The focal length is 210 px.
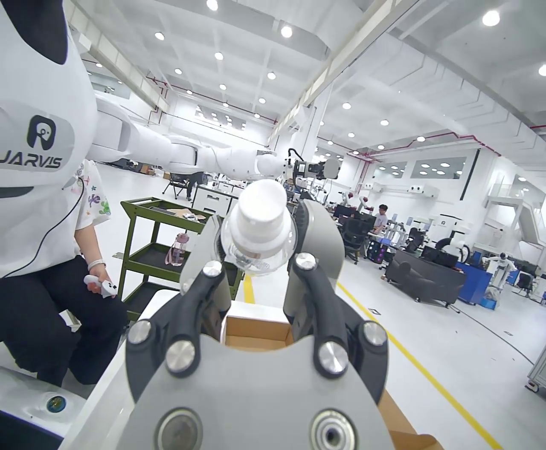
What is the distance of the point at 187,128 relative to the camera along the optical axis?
6.414m

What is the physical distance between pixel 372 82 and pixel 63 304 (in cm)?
487.1

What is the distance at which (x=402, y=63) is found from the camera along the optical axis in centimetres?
300.8

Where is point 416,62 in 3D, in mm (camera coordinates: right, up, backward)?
(2271, 2364, -2889)

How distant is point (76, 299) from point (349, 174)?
6.691m

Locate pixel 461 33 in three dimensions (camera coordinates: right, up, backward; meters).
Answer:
(2.488, 2.350, -2.262)

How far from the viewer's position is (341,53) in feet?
10.092

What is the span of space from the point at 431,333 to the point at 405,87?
12.907ft

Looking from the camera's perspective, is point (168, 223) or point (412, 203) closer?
point (168, 223)

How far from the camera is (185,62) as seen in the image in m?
5.080

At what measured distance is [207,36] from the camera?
3.983 m

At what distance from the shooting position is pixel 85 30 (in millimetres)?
3970

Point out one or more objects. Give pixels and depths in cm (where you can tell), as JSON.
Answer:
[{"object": "green cart", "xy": [149, 251], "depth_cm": 134.3}, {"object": "bottle", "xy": [260, 239]}]

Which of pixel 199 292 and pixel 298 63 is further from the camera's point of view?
pixel 298 63

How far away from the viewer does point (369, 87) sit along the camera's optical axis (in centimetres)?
379.8

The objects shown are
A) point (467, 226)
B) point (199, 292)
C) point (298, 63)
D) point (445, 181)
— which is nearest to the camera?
point (199, 292)

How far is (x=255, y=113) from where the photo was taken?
21.157 ft

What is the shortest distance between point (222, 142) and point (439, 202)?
6.587 m
